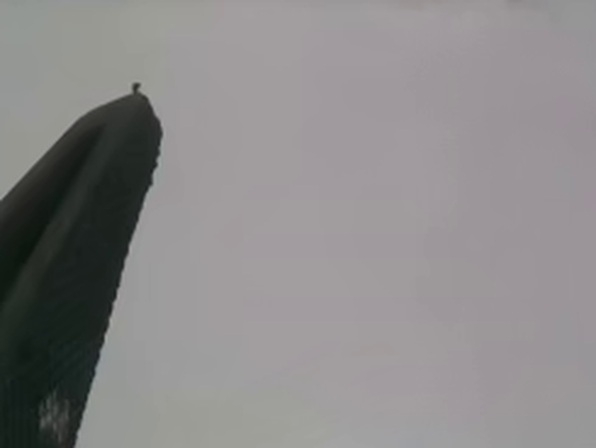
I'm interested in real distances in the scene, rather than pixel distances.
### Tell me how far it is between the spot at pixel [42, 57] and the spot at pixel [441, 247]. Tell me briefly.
I get 24.1 centimeters.

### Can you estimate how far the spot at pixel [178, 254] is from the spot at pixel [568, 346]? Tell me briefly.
About 15.7 centimeters, straight-line.

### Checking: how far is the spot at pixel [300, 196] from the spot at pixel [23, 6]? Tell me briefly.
It's about 22.9 centimeters.

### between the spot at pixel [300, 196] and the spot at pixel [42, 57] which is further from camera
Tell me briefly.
The spot at pixel [42, 57] lies farther out.

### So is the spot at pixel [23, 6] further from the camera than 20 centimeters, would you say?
Yes.

